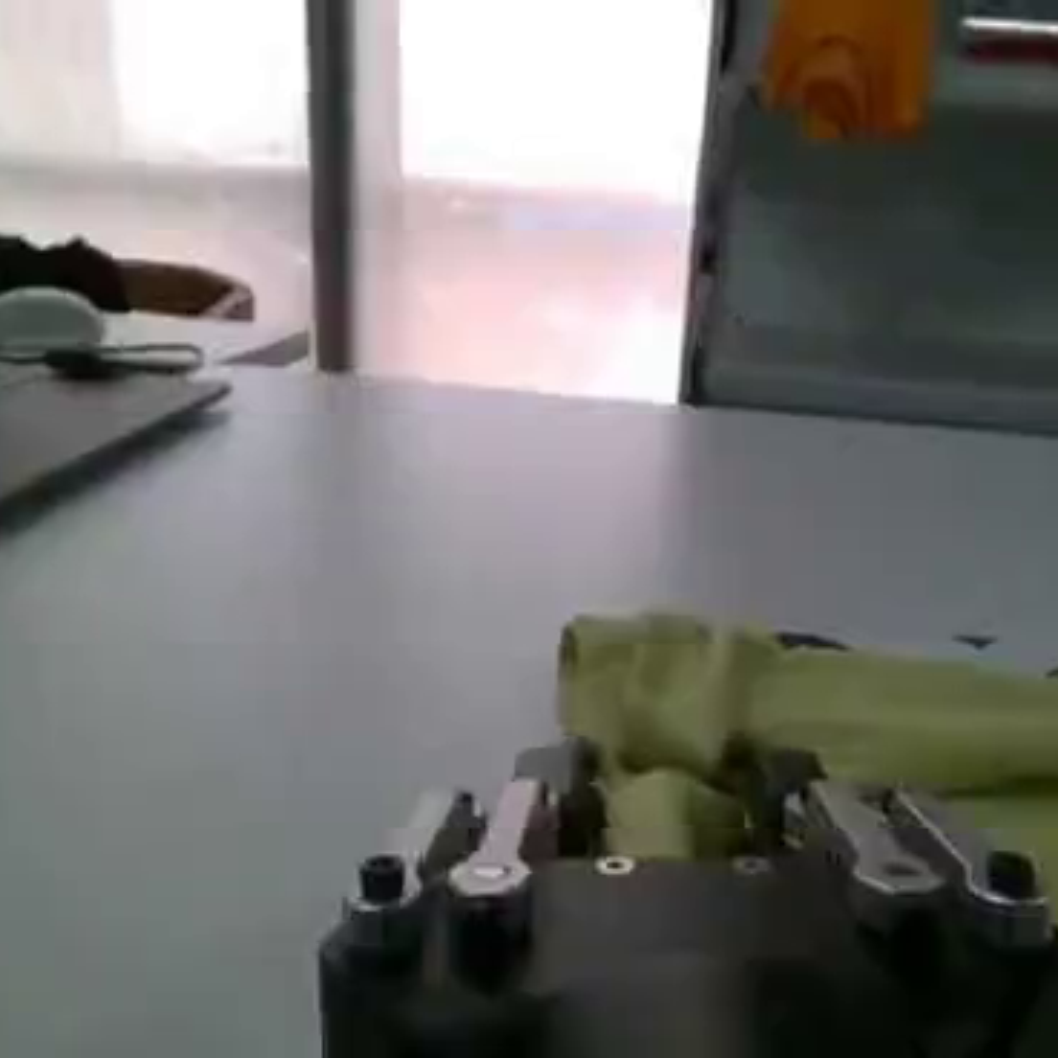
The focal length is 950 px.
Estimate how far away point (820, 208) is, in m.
1.46
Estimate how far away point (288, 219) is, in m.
1.79
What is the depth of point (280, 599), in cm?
31.1
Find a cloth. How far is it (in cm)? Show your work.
Pixel: (846, 70)
Edge pixels: (763, 70), (932, 70)
Size in the image = 932 - 763 = 169 px
Physical size: about 18.8 cm
Distance from the camera = focal length * physical size / size in the image = 950 * 18.8 / 169 = 105.7 cm
